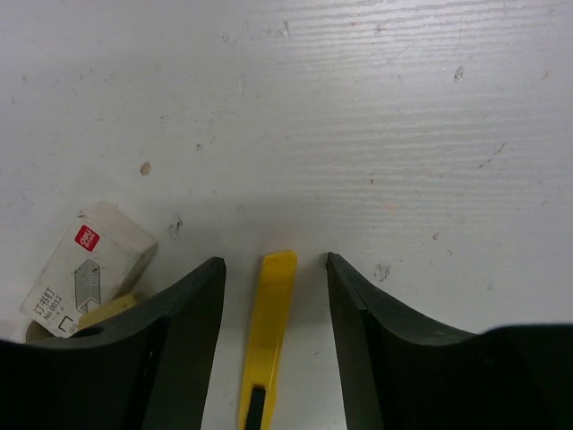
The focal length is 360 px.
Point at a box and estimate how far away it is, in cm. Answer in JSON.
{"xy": [96, 263], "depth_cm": 13.8}
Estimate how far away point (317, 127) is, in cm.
13.6
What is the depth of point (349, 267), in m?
0.127
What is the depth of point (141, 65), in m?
0.133
